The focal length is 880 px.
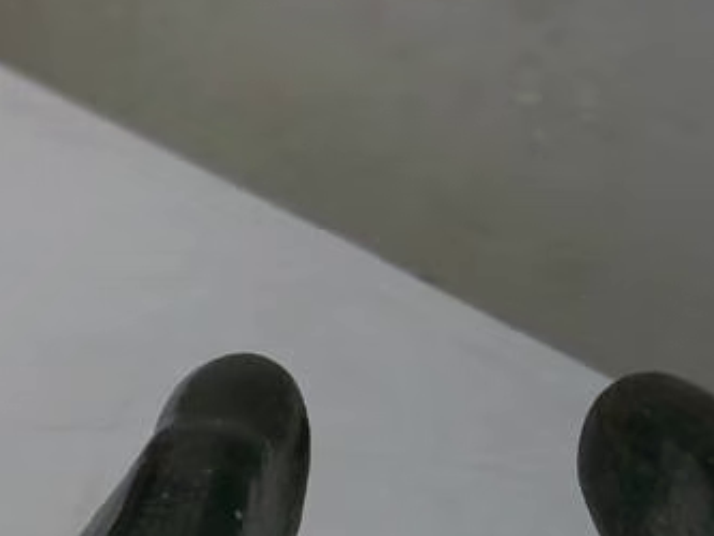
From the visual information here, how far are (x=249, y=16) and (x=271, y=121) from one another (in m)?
0.096

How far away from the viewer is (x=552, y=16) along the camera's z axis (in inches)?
22.79

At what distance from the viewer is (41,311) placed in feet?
1.105

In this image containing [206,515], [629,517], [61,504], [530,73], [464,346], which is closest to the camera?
[206,515]

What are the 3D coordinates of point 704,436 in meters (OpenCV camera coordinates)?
(0.032, 0.016, 0.079)

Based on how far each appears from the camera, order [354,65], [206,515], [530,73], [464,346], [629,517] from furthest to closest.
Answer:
[354,65]
[530,73]
[464,346]
[629,517]
[206,515]

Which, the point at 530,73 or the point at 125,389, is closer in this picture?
the point at 125,389

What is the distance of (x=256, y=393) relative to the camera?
0.293ft

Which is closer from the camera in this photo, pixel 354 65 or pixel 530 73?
pixel 530 73

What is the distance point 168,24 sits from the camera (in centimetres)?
84.7

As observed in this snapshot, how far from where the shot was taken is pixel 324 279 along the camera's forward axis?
0.412m

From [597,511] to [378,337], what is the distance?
0.270m

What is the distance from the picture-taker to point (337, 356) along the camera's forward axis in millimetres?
346

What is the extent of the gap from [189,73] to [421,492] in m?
0.649

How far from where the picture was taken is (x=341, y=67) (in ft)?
2.614

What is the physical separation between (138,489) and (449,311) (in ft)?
1.115

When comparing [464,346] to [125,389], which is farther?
[464,346]

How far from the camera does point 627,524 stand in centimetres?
9.0

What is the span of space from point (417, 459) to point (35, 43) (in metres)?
0.798

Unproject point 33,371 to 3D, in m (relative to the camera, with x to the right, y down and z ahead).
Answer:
(-0.109, 0.035, 0.298)

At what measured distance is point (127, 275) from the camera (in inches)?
14.93

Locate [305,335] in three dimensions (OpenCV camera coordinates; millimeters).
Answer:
(-20, 28, 358)

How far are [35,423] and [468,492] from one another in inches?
5.45
